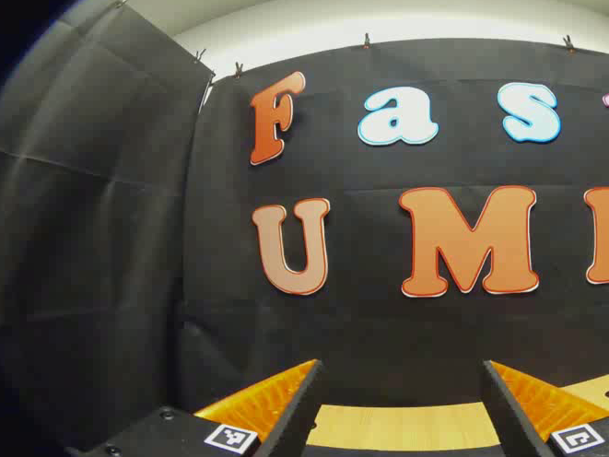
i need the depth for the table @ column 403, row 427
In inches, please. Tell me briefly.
About 22.9 inches.
